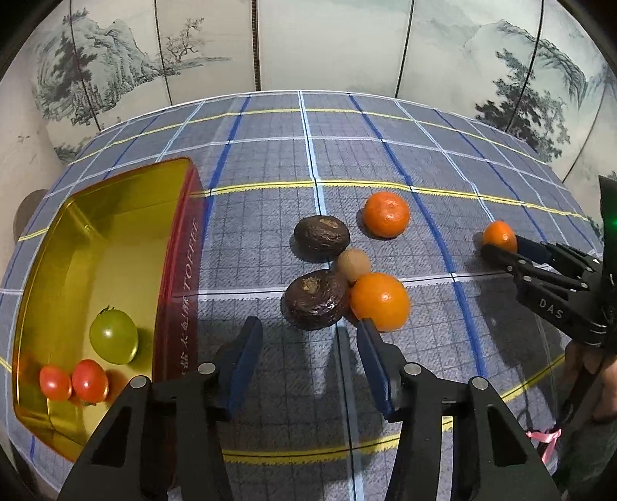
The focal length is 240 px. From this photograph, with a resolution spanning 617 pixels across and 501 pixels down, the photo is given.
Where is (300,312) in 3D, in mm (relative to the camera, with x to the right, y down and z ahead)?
(-4, 34, 127)

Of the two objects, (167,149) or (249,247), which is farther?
(167,149)

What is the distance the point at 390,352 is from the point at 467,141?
1.491 ft

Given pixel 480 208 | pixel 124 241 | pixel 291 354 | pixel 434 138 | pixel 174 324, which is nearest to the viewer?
pixel 174 324

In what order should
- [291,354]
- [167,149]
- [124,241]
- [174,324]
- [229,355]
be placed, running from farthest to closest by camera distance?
[167,149]
[124,241]
[291,354]
[174,324]
[229,355]

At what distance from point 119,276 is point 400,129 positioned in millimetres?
420

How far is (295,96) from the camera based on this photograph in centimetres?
40.1

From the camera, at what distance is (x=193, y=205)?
16.6cm

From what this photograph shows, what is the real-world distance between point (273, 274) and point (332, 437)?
0.116m

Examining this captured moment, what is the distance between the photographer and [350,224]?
0.198 m

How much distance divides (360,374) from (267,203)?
0.158 metres

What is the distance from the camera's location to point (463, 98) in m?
0.620

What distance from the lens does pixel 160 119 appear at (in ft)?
1.201

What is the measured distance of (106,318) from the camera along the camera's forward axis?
106 mm

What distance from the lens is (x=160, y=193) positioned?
199mm

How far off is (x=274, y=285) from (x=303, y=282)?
3.3 centimetres

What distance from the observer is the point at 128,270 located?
163 mm

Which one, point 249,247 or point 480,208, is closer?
point 249,247

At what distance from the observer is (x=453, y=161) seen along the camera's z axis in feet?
0.934

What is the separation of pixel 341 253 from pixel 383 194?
2.50 inches

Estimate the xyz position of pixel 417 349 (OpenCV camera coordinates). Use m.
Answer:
(0.073, 0.065, 0.137)

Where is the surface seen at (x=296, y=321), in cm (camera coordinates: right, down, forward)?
(-0.7, 4.2, 13.7)

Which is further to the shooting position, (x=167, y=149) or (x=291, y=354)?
(x=167, y=149)
